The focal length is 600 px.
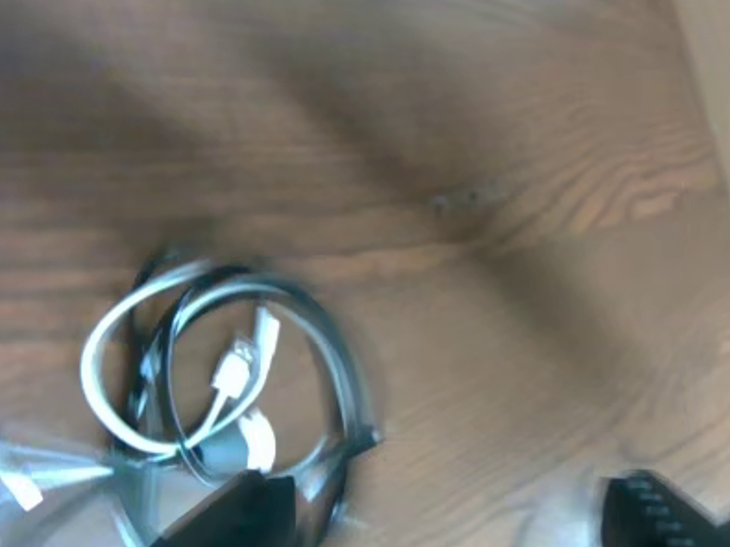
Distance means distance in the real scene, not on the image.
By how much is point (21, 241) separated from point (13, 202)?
0.016 m

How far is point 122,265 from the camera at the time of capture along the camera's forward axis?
0.941ft

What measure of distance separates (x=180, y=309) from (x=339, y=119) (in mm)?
156

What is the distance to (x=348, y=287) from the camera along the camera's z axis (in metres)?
0.354

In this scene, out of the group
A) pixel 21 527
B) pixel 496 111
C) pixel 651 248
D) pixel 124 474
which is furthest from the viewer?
pixel 651 248

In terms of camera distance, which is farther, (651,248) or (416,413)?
(651,248)

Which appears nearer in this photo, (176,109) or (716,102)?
(176,109)

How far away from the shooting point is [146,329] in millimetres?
287

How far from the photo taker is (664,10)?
72.9 centimetres

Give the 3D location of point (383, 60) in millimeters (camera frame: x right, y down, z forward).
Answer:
(14, -144, 413)

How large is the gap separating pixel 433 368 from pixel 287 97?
18.5 cm

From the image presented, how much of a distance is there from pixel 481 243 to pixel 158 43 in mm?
236

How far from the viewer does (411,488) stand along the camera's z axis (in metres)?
0.349

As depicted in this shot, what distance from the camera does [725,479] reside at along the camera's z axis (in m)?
0.575

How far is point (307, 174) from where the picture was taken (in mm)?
356

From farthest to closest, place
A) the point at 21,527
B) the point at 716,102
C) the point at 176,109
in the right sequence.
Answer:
the point at 716,102 → the point at 176,109 → the point at 21,527

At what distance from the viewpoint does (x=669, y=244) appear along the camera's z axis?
0.608m

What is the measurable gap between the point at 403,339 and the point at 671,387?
0.333 m

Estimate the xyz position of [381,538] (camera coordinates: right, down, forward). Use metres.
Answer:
(0.010, 0.147, 0.330)

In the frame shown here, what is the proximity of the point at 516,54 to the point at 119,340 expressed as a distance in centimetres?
39.7

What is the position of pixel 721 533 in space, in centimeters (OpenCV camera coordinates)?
(4.3, 3.2, 6.7)

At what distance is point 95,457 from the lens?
26.3cm

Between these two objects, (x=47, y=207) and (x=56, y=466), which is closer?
(x=56, y=466)
